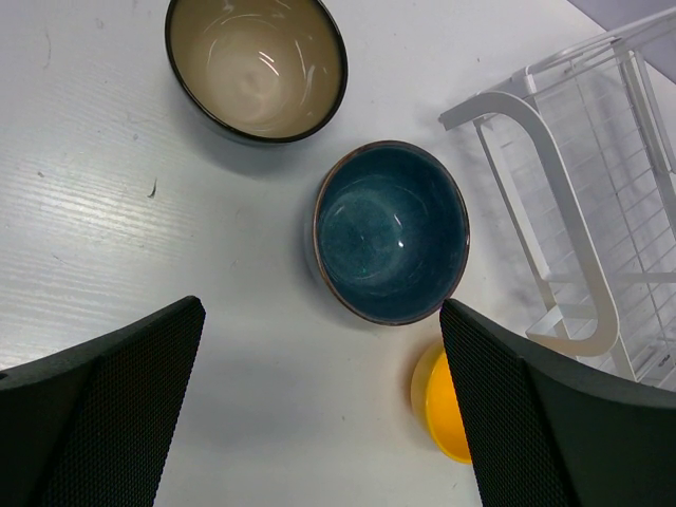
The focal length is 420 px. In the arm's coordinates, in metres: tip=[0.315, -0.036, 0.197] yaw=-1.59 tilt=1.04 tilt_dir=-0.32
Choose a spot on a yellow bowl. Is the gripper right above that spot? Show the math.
Yellow bowl: pixel (444, 407)
Spot straight below the gripper: (221, 296)
Offset right in the picture ≈ 0.203 m
Offset up in the picture ≈ -0.102 m
Picture right, in the arm's axes = (cos(yaw), sin(yaw)) = (cos(-1.59), sin(-1.59)) = (-0.019, -1.000)
Picture up, in the arm's axes = (-sin(yaw), cos(yaw)) = (1.000, -0.019)
Move = offset right · picture right + offset up · picture up = 0.203 · (-0.019, -1.000) + (-0.102) · (1.000, -0.019) = (-0.106, -0.201) m
Target = tip + move = (0.315, -0.036) + (-0.106, -0.201) = (0.209, -0.237) m
Distance to move = √((-0.106)² + (-0.201)²) = 0.227 m
Lined up (within 0.02 m)? 0.227 ≥ 0.02, so no
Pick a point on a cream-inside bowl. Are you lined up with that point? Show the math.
Cream-inside bowl: pixel (257, 66)
Spot straight below the gripper: (221, 296)
Offset right in the picture ≈ 0.019 m
Offset up in the picture ≈ 0.181 m
Picture right, in the arm's axes = (cos(yaw), sin(yaw)) = (cos(-1.59), sin(-1.59)) = (-0.019, -1.000)
Picture up, in the arm's axes = (-sin(yaw), cos(yaw)) = (1.000, -0.019)
Move = offset right · picture right + offset up · picture up = 0.019 · (-0.019, -1.000) + 0.181 · (1.000, -0.019) = (0.181, -0.022) m
Target = tip + move = (0.315, -0.036) + (0.181, -0.022) = (0.496, -0.058) m
Distance to move = √(0.181² + (-0.022)²) = 0.182 m
Lined up (within 0.02 m)? 0.182 ≥ 0.02, so no
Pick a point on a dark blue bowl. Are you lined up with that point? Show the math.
Dark blue bowl: pixel (391, 231)
Spot straight below the gripper: (221, 296)
Offset right in the picture ≈ 0.148 m
Offset up in the picture ≈ 0.059 m
Picture right, in the arm's axes = (cos(yaw), sin(yaw)) = (cos(-1.59), sin(-1.59)) = (-0.019, -1.000)
Picture up, in the arm's axes = (-sin(yaw), cos(yaw)) = (1.000, -0.019)
Move = offset right · picture right + offset up · picture up = 0.148 · (-0.019, -1.000) + 0.059 · (1.000, -0.019) = (0.056, -0.149) m
Target = tip + move = (0.315, -0.036) + (0.056, -0.149) = (0.371, -0.185) m
Distance to move = √(0.056² + (-0.149)²) = 0.159 m
Lined up (within 0.02 m)? 0.159 ≥ 0.02, so no
